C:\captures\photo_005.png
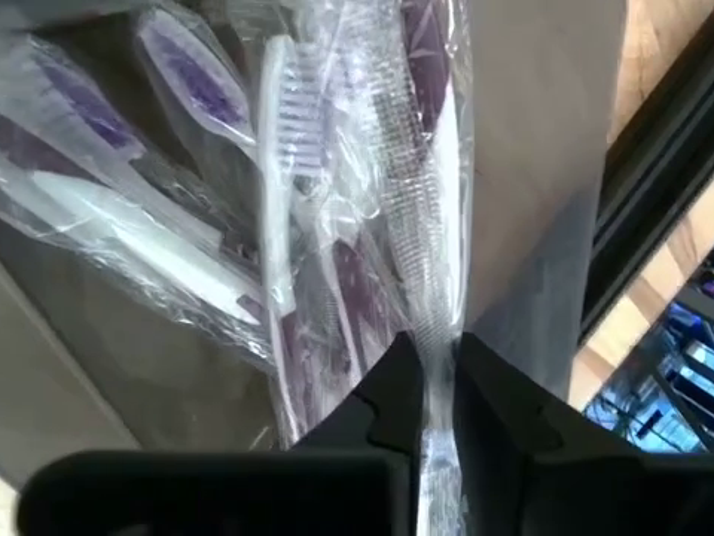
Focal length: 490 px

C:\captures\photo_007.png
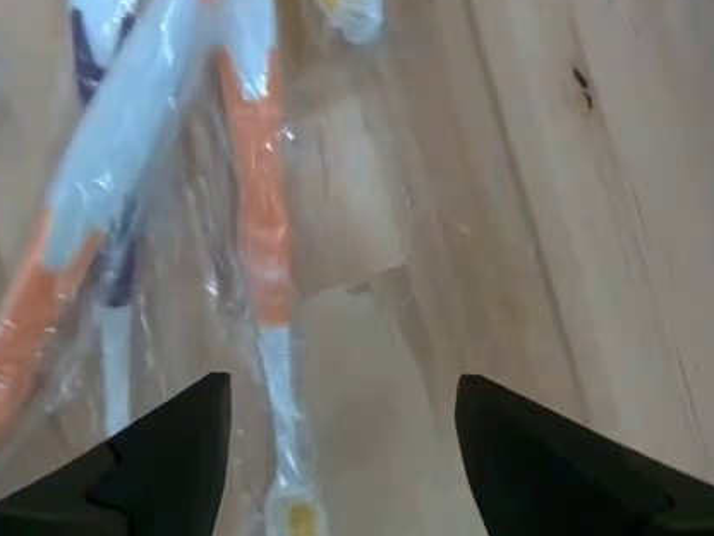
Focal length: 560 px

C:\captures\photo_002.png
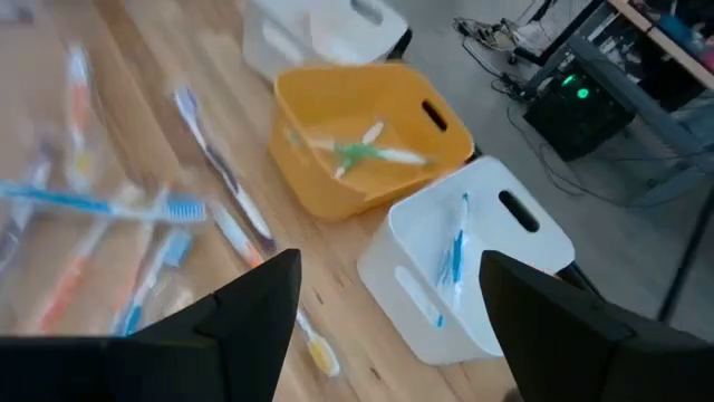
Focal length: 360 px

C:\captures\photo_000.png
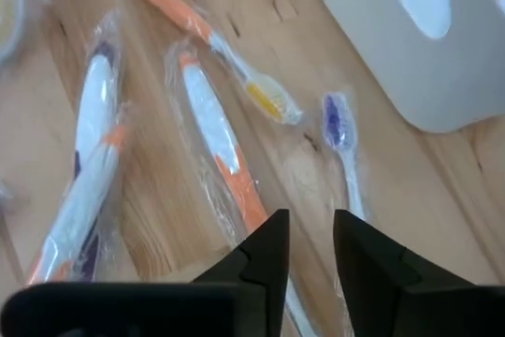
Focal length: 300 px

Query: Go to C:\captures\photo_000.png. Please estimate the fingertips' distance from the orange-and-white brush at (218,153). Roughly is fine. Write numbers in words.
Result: six centimetres
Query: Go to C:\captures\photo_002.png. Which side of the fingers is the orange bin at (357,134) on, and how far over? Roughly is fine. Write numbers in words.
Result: left: one centimetre
